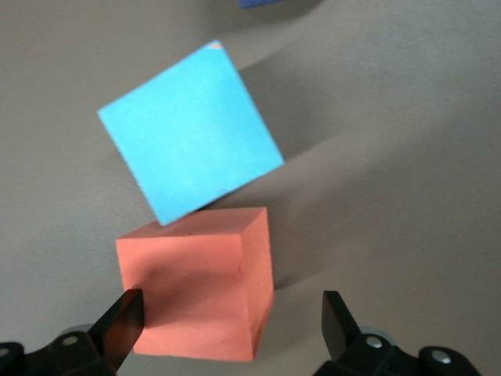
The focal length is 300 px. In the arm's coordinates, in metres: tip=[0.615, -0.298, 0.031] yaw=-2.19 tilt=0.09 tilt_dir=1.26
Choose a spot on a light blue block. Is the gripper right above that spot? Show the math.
Light blue block: pixel (190, 135)
Going straight down, the gripper lands at: (233, 306)
Error right in the image ~ -0.012 m
Error up in the image ~ 0.090 m
Image right, in the arm's axes = (cos(yaw), sin(yaw)) = (cos(-2.19), sin(-2.19)) = (-0.580, -0.814)
Image up, in the arm's axes = (-sin(yaw), cos(yaw)) = (0.814, -0.580)
Move = error right * image right + error up * image up = -0.012 * (-0.580, -0.814) + 0.090 * (0.814, -0.580) = (0.080, -0.042) m
New position = tip + move = (0.615, -0.298) + (0.080, -0.042) = (0.695, -0.340) m
Distance to move = sqrt(0.080**2 + (-0.042)**2) = 0.090 m
Lined up (within 0.02 m)? 0.090 >= 0.02, so no
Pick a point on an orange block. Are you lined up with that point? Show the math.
Orange block: pixel (200, 268)
Going straight down, the gripper lands at: (233, 306)
Error right in the image ~ -0.011 m
Error up in the image ~ 0.030 m
Image right, in the arm's axes = (cos(yaw), sin(yaw)) = (cos(-2.19), sin(-2.19)) = (-0.580, -0.814)
Image up, in the arm's axes = (-sin(yaw), cos(yaw)) = (0.814, -0.580)
Move = error right * image right + error up * image up = -0.011 * (-0.580, -0.814) + 0.030 * (0.814, -0.580) = (0.031, -0.008) m
New position = tip + move = (0.615, -0.298) + (0.031, -0.008) = (0.646, -0.306) m
Distance to move = sqrt(0.031**2 + (-0.008)**2) = 0.032 m
Lined up (within 0.02 m)? 0.032 >= 0.02, so no
